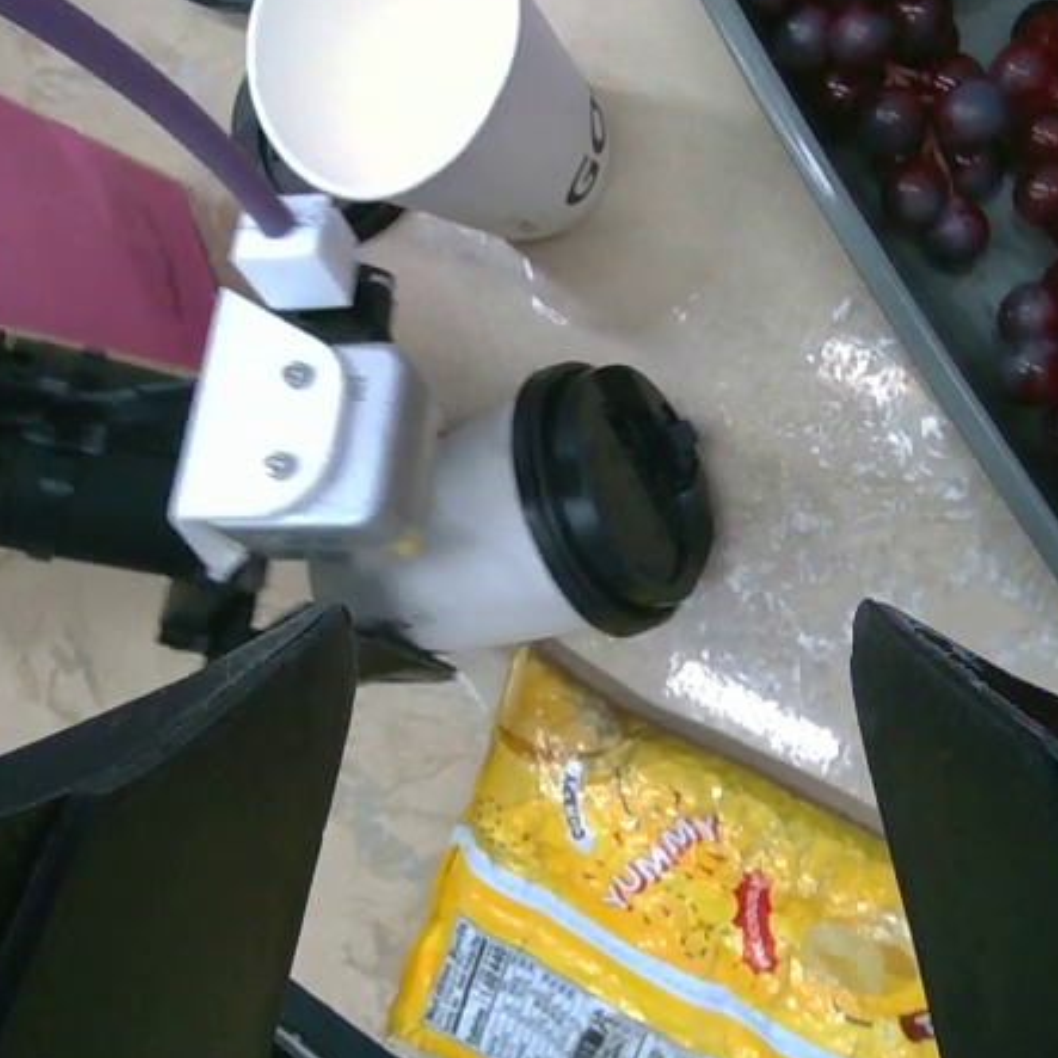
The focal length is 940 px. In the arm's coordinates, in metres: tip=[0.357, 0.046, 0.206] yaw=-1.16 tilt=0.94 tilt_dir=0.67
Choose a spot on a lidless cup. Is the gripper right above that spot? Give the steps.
Lidless cup: at (426, 68)
Going straight down, the gripper lands at: (791, 571)
Offset right in the picture ≈ -0.080 m
Offset up in the picture ≈ 0.140 m
Picture right, in the arm's axes = (cos(yaw), sin(yaw)) = (cos(-1.16), sin(-1.16)) = (0.399, -0.917)
Picture up, in the arm's axes = (-sin(yaw), cos(yaw)) = (0.917, 0.399)
Move = offset right × picture right + offset up × picture up = -0.080 × (0.399, -0.917) + 0.140 × (0.917, 0.399) = (0.096, 0.129) m
Target = tip + move = (0.357, 0.046) + (0.096, 0.129) = (0.453, 0.175) m
Length of the move = √(0.096² + 0.129²) = 0.161 m
Lined up (within 0.02 m)? 0.161 ≥ 0.02, so no
